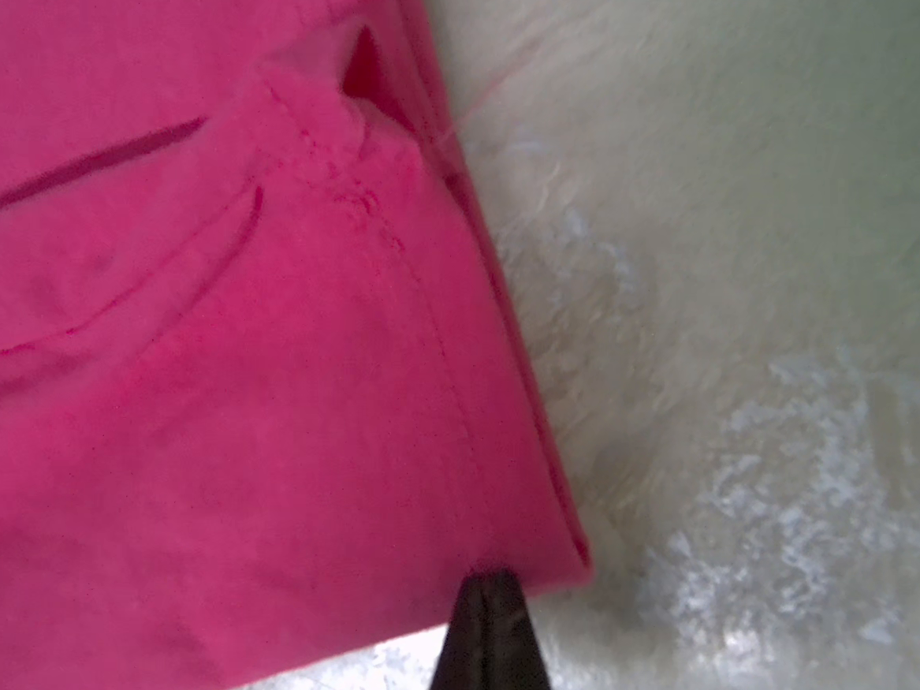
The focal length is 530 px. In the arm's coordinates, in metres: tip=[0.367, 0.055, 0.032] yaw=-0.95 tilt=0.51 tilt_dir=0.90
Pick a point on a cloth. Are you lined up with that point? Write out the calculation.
Cloth: pixel (145, 444)
Spot straight below the gripper: (492, 581)
Gap right in the image ≈ -0.069 m
Gap up in the image ≈ 0.027 m
Image right, in the arm's axes = (cos(yaw), sin(yaw)) = (cos(-0.95), sin(-0.95)) = (0.582, -0.813)
Image up, in the arm's axes = (-sin(yaw), cos(yaw)) = (0.813, 0.582)
Move = gap right × image right + gap up × image up = -0.069 × (0.582, -0.813) + 0.027 × (0.813, 0.582) = (-0.018, 0.072) m
New position = tip + move = (0.367, 0.055) + (-0.018, 0.072) = (0.349, 0.127) m
Length of the move = √((-0.018)² + 0.072²) = 0.074 m
Lined up (within 0.02 m)? 0.074 ≥ 0.02, so no
